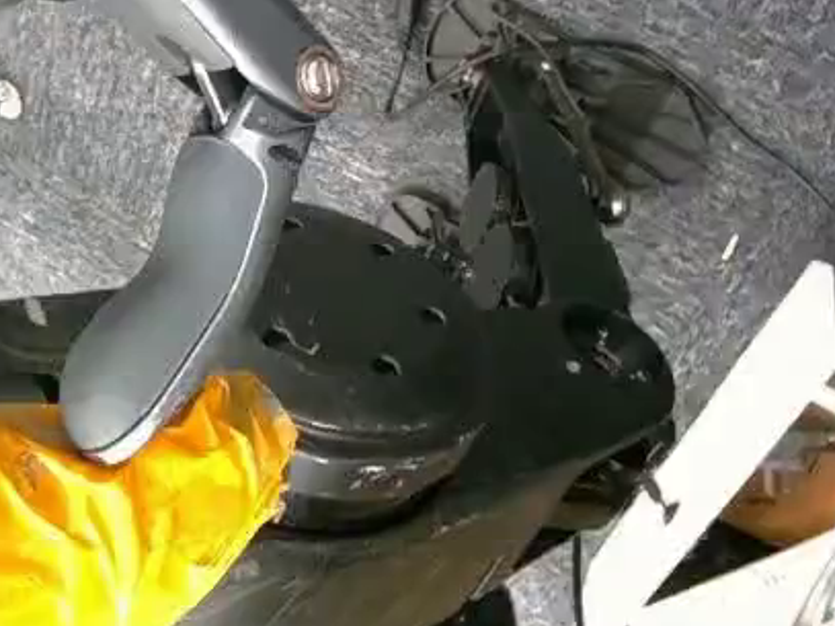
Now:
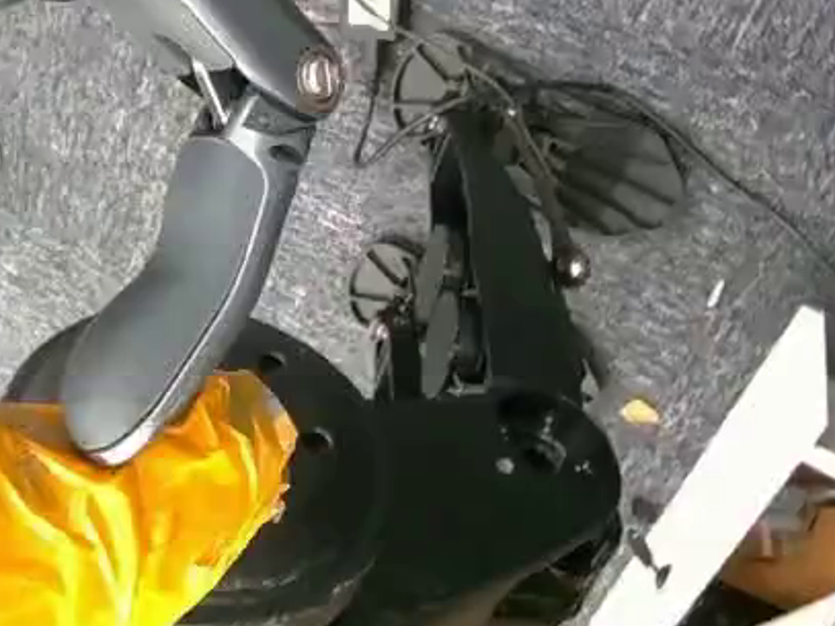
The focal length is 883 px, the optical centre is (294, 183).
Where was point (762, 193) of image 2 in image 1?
[780, 151]
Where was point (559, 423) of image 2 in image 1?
[612, 338]
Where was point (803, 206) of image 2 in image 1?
[819, 164]
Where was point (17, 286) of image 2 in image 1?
[33, 234]
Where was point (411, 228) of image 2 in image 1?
[435, 182]
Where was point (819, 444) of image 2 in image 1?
[829, 384]
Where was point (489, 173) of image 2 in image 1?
[529, 118]
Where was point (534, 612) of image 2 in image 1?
[599, 498]
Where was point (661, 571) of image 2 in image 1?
[669, 507]
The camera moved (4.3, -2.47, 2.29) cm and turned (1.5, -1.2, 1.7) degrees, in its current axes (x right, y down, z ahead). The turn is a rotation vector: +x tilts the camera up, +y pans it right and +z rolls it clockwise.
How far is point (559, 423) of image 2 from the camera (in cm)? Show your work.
Same point in image 1: (612, 338)
Lens distortion: small
Without the rotation = (612, 338) rotated by (-1.5, 1.2, -1.7) degrees = (640, 353)
Parallax in x = 640 - 559 = 81 px
Pixels from centre = 640 - 294 = 346 px
Depth = (focal length * move right - pixels from centre * move ahead) / parallax = (883 * 4.3 - 346 * 2.29) / 81 = (3796.9 - 792.34) / 81 = 3004.56 / 81 = 37.1 cm
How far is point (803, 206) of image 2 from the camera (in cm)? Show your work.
Same point in image 1: (819, 164)
Lens distortion: small
Without the rotation = (819, 164) rotated by (-1.5, 1.2, -1.7) degrees = (844, 171)
Parallax in x = 844 - 803 = 41 px
Pixels from centre = 844 - 294 = 550 px
Depth = (focal length * move right - pixels from centre * move ahead) / parallax = (883 * 4.3 - 550 * 2.29) / 41 = (3796.9 - 1259.5) / 41 = 2537.4 / 41 = 61.9 cm
